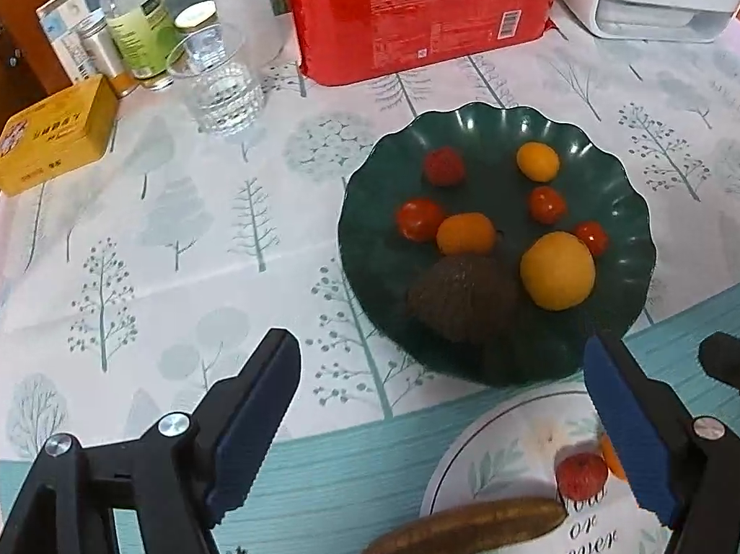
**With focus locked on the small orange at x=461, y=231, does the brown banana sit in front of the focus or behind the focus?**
in front of the focus

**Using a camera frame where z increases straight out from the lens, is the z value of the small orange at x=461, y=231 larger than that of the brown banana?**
yes

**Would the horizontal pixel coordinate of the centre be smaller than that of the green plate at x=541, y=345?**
yes

